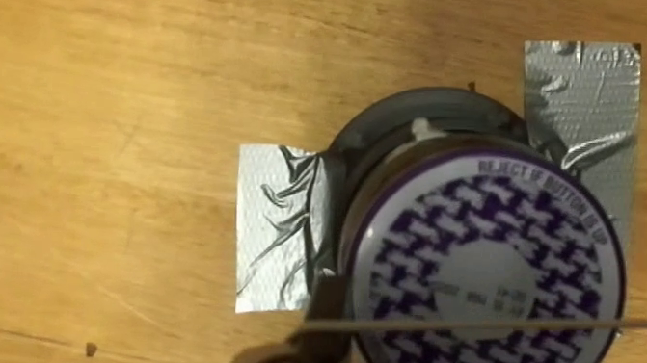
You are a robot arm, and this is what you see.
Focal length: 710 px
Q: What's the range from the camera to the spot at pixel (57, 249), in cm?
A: It's about 31.2 cm away.
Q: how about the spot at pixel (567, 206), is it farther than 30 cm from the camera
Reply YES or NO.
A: NO
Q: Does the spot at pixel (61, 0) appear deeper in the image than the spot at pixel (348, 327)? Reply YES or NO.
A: YES
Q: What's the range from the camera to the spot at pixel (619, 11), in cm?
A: Somewhere near 28.0 cm.
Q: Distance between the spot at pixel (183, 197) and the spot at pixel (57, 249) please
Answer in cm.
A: About 5.8 cm.
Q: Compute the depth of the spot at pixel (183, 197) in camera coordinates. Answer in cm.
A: Around 30.4 cm.
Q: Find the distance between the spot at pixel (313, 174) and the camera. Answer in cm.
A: It's about 29.8 cm away.
